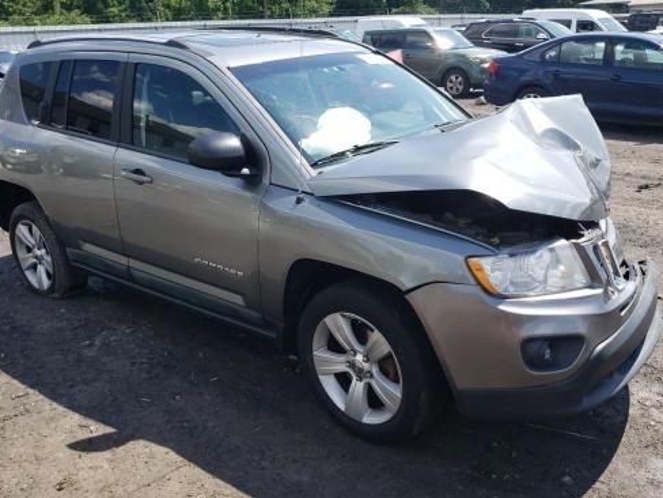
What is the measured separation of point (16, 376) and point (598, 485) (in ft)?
10.6

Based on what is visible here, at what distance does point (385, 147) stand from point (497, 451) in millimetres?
1580

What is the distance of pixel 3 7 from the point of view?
57839 millimetres

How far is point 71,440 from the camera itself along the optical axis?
350 cm

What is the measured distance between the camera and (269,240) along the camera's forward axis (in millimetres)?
3443

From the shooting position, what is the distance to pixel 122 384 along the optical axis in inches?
157

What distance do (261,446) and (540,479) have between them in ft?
4.21

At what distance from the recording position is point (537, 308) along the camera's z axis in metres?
2.80

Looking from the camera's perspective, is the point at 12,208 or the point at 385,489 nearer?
the point at 385,489

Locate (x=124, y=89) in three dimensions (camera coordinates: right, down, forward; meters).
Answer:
(-1.25, -0.97, 4.20)

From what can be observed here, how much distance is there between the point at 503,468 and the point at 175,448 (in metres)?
1.54

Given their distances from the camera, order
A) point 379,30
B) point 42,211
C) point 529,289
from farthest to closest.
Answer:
point 379,30 > point 42,211 > point 529,289

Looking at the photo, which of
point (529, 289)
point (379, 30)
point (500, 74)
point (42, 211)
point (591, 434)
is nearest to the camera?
point (529, 289)

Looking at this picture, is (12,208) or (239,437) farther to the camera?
(12,208)

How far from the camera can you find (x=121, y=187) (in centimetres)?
416

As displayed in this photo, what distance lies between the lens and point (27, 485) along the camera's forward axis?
3.17 metres

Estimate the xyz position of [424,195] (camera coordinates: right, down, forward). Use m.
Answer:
(0.41, -0.24, 3.11)

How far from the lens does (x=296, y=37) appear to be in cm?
443

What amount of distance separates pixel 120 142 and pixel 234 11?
73.0 metres

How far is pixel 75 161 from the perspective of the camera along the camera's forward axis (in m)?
4.47

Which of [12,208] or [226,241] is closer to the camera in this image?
[226,241]

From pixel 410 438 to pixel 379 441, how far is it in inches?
6.0

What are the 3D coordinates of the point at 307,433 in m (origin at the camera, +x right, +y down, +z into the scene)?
(-0.12, 0.91, 3.48)
